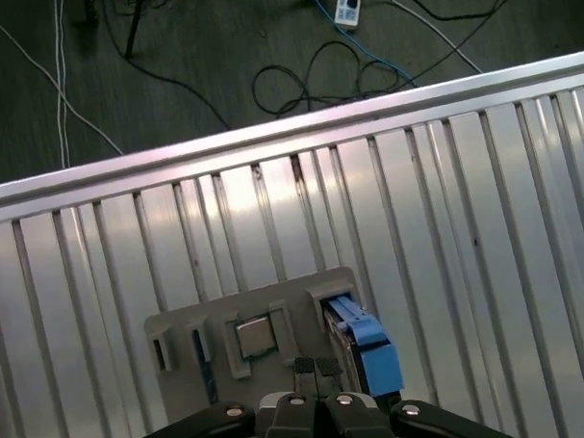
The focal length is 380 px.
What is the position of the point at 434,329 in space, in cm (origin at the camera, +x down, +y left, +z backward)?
(11.1, -14.3, -38.1)

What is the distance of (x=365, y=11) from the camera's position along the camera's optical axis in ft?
4.156

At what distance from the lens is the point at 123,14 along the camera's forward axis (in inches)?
48.31

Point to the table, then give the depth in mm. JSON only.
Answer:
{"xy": [445, 204], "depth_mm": 391}

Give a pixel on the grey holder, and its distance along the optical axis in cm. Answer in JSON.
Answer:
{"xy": [234, 302], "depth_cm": 36.4}

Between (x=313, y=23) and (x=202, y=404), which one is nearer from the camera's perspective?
(x=202, y=404)

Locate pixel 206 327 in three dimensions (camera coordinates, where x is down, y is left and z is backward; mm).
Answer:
(101, 79, -350)

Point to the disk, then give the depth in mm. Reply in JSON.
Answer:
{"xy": [361, 342], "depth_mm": 212}

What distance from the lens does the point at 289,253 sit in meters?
0.378

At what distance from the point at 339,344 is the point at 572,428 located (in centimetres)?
30.1

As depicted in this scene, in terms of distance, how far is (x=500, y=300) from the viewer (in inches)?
15.17

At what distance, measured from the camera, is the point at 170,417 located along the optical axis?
14.01 inches

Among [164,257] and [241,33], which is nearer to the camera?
[164,257]

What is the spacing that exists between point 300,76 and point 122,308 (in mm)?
1046

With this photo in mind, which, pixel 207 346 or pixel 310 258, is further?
pixel 310 258

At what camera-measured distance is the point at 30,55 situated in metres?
1.207

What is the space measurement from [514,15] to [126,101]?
1320 millimetres

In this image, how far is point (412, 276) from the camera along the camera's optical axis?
0.383 metres

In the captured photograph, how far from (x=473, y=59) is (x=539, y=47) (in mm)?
235

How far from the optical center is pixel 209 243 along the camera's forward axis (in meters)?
0.376
